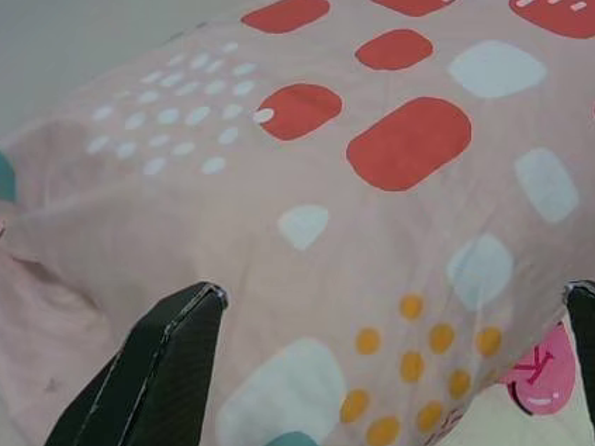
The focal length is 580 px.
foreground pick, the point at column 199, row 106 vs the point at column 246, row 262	The point at column 246, row 262
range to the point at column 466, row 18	38.4 centimetres
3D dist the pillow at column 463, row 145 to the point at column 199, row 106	16.3 centimetres
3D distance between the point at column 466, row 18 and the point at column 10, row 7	71.7 centimetres
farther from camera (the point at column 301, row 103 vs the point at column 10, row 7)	The point at column 10, row 7
